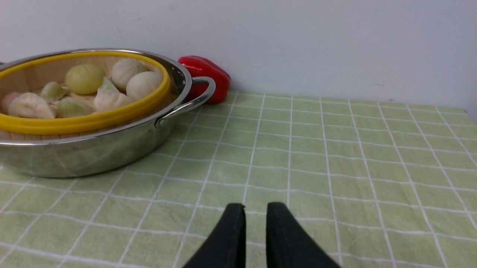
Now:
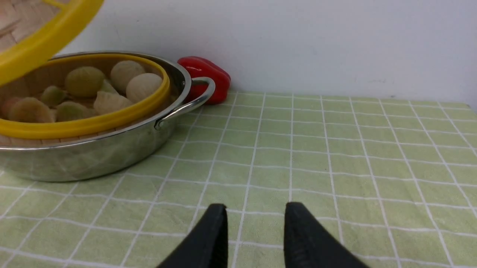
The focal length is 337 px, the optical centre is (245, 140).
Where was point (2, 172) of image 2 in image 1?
[1, 167]
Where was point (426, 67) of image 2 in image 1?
[424, 72]
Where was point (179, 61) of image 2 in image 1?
[179, 61]
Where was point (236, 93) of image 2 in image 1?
[236, 93]
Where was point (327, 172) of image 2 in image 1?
[325, 173]
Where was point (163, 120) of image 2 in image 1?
[163, 118]
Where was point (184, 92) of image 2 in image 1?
[184, 91]
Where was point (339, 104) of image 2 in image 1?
[338, 106]
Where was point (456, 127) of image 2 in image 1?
[453, 132]
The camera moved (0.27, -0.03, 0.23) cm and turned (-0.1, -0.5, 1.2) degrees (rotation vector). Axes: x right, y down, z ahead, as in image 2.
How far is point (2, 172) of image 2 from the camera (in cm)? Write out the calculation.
Match in image 1: (1, 167)
Lens distortion: small
Without the rotation = (1, 167) rotated by (0.1, 0.5, -1.2) degrees = (6, 171)
Shift in x = 6 − 2 = 4 px, too small to triangulate
Estimated depth ≈ 39.3 cm
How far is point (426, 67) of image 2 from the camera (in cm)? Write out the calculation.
Match in image 1: (424, 72)
Lens distortion: small
Without the rotation = (424, 72) rotated by (0.1, 0.5, -1.2) degrees = (426, 67)
Shift in x = 426 − 426 = 0 px, too small to triangulate
Estimated depth ≈ 53.3 cm
